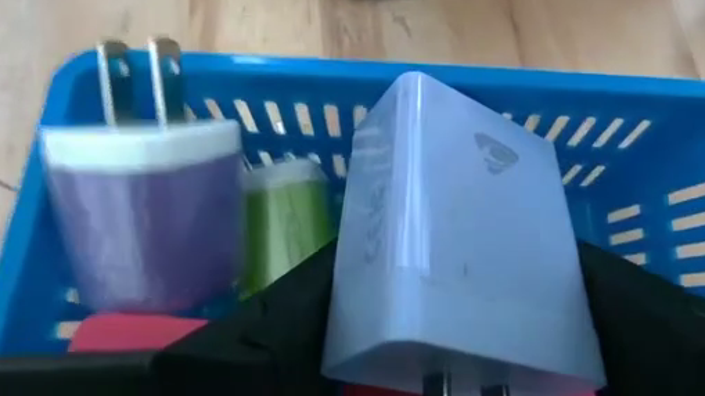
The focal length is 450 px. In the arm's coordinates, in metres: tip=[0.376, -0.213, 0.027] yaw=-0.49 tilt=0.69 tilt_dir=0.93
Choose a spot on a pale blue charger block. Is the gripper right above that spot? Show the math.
Pale blue charger block: at (448, 245)
Going straight down, the gripper lands at: (452, 251)
Offset right in the picture ≈ -0.009 m
Offset up in the picture ≈ -0.005 m
Picture right, in the arm's axes = (cos(yaw), sin(yaw)) = (cos(-0.49), sin(-0.49)) = (0.882, -0.471)
Picture up, in the arm's axes = (-sin(yaw), cos(yaw)) = (0.471, 0.882)
Move = offset right * picture right + offset up * picture up = -0.009 * (0.882, -0.471) + (-0.005) * (0.471, 0.882) = (-0.010, 0.000) m
Target = tip + move = (0.376, -0.213) + (-0.010, 0.000) = (0.366, -0.213) m
Length of the move = sqrt((-0.010)^2 + 0.000^2) = 0.010 m
Lined up (within 0.02 m)? 0.010 < 0.02, so yes
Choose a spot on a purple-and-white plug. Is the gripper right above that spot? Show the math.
Purple-and-white plug: at (139, 209)
Going straight down, the gripper lands at: (452, 251)
Offset right in the picture ≈ -0.064 m
Offset up in the picture ≈ 0.003 m
Picture right, in the arm's axes = (cos(yaw), sin(yaw)) = (cos(-0.49), sin(-0.49)) = (0.882, -0.471)
Picture up, in the arm's axes = (-sin(yaw), cos(yaw)) = (0.471, 0.882)
Move = offset right * picture right + offset up * picture up = -0.064 * (0.882, -0.471) + 0.003 * (0.471, 0.882) = (-0.055, 0.033) m
Target = tip + move = (0.376, -0.213) + (-0.055, 0.033) = (0.321, -0.180) m
Length of the move = sqrt((-0.055)^2 + 0.033^2) = 0.064 m
Lined up (within 0.02 m)? 0.064 >= 0.02, so no
